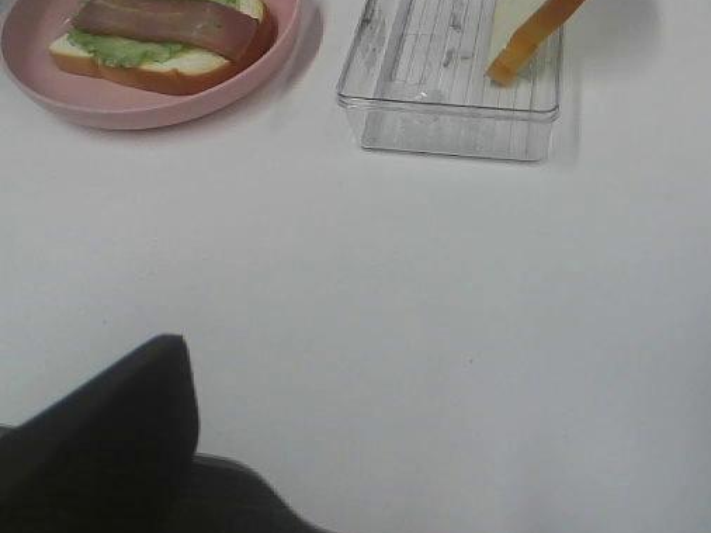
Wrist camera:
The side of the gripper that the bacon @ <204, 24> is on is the left.
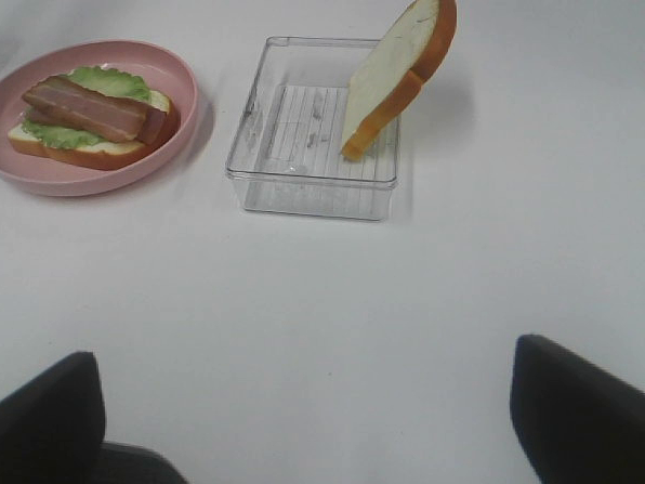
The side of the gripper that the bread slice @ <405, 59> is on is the right.
